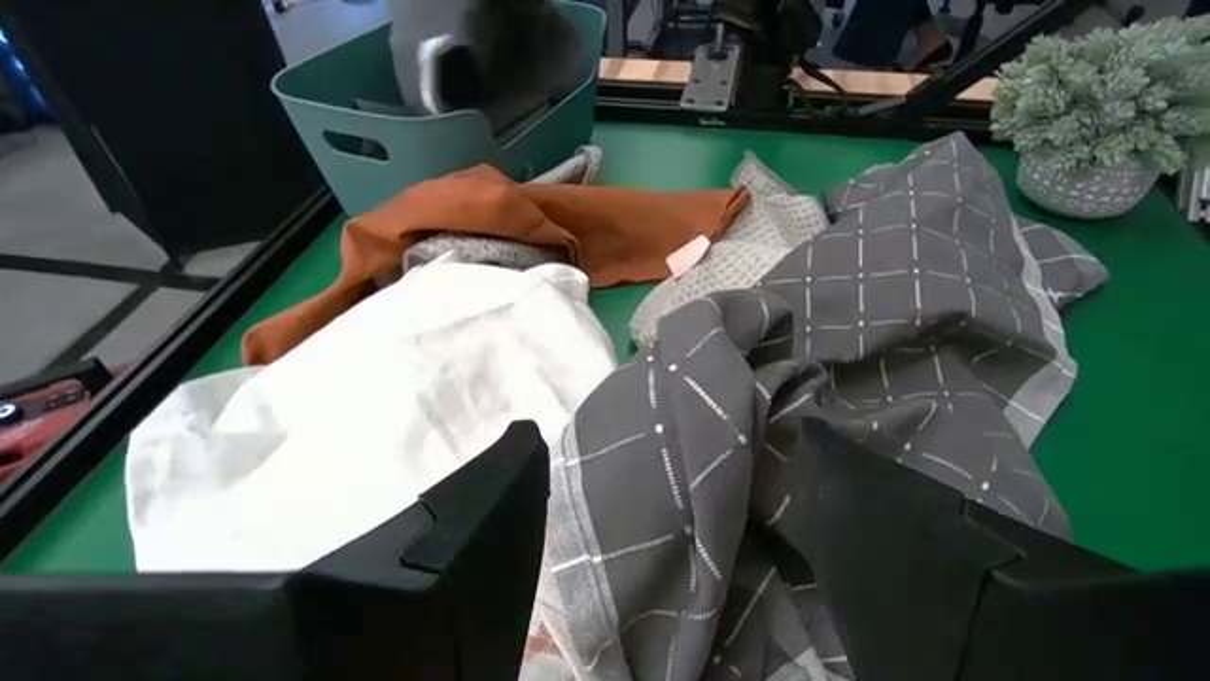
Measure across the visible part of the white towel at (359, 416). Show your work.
Physical size ≈ 23.1 cm
Edges: (132, 530), (587, 303)
Size in pixels = √((587 − 132)² + (530 − 303)²) = 508 px
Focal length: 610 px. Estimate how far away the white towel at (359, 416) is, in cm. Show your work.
Distance from the camera = focal length × physical size / size in pixels = 610 × 23.1 / 508 = 27.7 cm
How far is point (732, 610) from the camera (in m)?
0.234
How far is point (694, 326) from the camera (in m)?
0.213
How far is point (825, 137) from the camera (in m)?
0.628
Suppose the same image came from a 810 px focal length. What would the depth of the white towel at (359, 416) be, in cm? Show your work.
Distance from the camera = focal length × physical size / size in pixels = 810 × 23.1 / 508 = 36.8 cm
